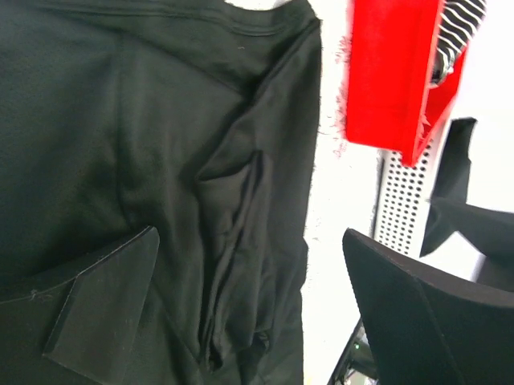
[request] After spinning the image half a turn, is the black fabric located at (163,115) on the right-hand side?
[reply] Yes.
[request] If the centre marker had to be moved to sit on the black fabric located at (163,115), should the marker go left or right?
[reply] Left.
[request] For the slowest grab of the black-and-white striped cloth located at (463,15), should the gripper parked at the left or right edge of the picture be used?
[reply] Left.
